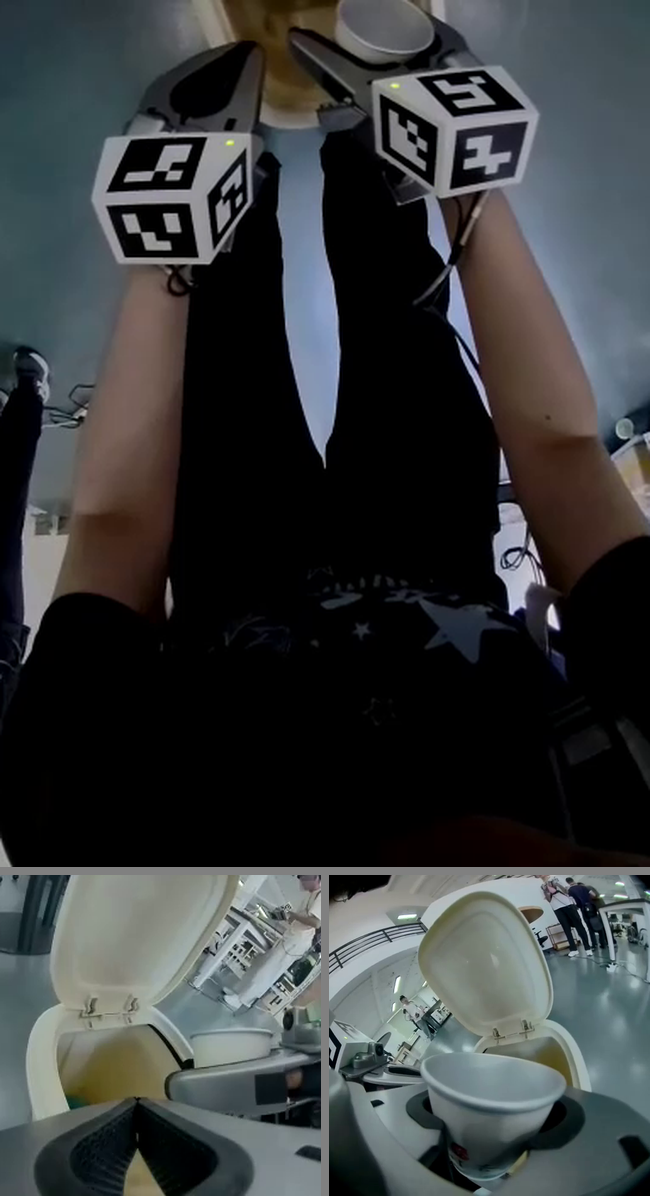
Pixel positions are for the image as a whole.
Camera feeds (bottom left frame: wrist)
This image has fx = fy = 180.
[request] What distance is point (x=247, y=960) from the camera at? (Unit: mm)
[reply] around 3442 millimetres
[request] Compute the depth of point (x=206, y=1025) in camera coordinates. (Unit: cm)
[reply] around 125.7 centimetres
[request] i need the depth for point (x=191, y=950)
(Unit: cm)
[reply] around 23.1 centimetres
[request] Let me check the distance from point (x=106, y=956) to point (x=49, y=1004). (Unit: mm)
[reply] around 593 millimetres
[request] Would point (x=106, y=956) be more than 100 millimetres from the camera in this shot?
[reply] yes
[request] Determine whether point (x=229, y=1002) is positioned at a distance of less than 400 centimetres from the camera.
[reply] yes
